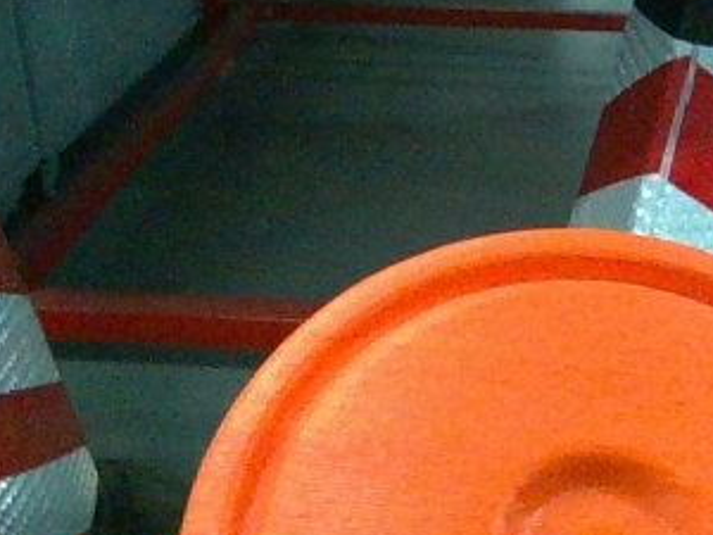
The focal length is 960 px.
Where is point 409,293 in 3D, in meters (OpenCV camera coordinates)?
(0.004, 0.002, 0.066)

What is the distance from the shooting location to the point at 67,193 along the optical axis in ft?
4.08

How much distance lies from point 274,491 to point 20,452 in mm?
625

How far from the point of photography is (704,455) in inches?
2.39

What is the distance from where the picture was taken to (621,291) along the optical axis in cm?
6.5

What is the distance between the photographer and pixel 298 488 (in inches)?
2.46

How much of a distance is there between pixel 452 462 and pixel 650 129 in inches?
19.79

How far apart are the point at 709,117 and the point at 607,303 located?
0.49 m

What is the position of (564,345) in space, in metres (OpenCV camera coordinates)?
(0.014, 0.005, 0.063)

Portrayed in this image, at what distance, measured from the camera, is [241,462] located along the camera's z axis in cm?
6.3

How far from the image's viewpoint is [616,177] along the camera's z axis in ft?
1.88

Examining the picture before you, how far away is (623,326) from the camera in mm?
63

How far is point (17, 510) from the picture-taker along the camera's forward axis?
628mm

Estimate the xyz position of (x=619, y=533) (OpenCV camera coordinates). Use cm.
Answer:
(1.7, 1.7, 6.0)

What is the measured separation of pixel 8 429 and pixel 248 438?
24.08 inches

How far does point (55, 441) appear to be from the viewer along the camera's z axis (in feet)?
2.29
